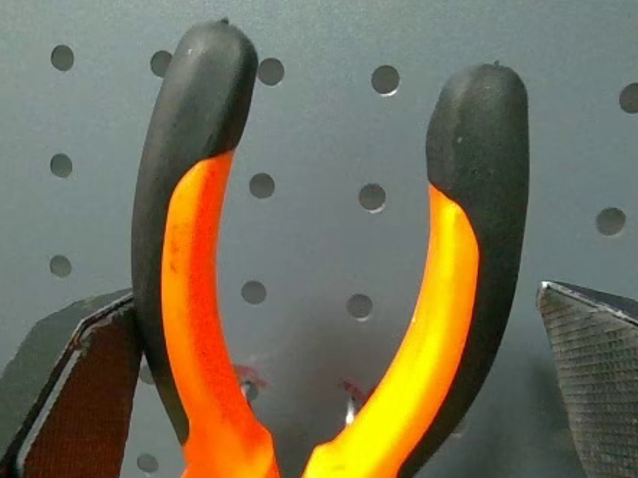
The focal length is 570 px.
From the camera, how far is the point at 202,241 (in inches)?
3.05

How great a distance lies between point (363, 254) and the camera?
0.13 metres

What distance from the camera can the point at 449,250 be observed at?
7.6 cm

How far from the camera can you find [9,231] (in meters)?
0.14

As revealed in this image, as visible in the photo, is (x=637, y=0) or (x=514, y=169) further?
(x=637, y=0)

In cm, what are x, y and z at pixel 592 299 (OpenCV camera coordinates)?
(4.0, 0.9, 8.5)

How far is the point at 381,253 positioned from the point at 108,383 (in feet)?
0.24

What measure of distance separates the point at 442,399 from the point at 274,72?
0.09 metres

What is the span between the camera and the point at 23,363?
0.07m

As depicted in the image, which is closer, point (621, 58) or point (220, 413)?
point (220, 413)

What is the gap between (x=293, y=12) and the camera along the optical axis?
0.427ft

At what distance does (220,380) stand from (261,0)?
0.09 meters

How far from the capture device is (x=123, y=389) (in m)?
0.08

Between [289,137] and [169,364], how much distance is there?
69 millimetres

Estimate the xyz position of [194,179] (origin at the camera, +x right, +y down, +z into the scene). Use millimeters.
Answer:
(-17, -8, 75)

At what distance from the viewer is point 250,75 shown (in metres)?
0.08

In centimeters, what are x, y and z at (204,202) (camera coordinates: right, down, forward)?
(-1.6, -0.5, 7.6)

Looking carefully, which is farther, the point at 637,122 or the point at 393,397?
the point at 637,122

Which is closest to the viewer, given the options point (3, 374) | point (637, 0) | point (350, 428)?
point (3, 374)

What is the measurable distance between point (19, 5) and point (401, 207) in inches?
4.09

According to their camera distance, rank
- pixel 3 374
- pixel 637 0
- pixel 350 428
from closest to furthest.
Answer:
pixel 3 374, pixel 350 428, pixel 637 0

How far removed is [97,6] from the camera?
0.13 m
